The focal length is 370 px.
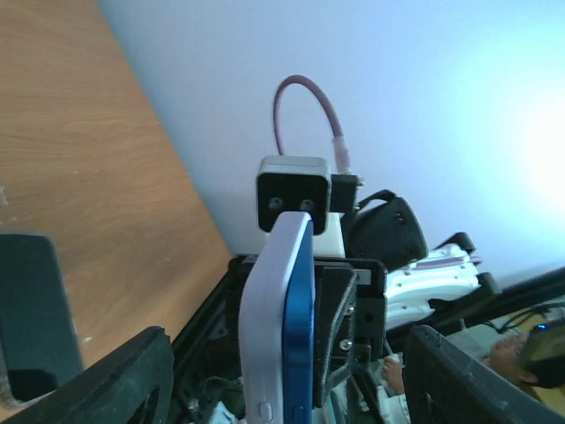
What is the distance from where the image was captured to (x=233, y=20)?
0.74 meters

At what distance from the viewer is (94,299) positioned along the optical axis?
1.353 ft

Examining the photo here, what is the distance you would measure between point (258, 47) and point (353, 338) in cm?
66.8

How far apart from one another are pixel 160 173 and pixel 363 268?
52.1 centimetres

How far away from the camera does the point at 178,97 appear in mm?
786

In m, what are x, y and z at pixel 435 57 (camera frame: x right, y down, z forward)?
(0.288, -0.290, 0.695)

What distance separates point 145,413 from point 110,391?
0.84 inches

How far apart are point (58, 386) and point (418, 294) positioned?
36.7 cm

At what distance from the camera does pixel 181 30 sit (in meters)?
0.76

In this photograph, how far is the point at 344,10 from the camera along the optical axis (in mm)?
706

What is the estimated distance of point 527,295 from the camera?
731 millimetres

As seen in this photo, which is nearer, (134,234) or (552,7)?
(134,234)

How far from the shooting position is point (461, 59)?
2.254ft

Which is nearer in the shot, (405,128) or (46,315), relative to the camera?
(46,315)

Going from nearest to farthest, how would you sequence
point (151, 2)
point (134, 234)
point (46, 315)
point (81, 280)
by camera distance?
point (46, 315) → point (81, 280) → point (134, 234) → point (151, 2)

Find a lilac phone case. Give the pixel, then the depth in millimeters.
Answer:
(270, 316), 93 millimeters

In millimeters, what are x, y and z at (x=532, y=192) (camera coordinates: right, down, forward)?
(491, -37, 725)

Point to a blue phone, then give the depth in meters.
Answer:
[302, 345], 0.094 meters

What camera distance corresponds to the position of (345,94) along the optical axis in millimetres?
737
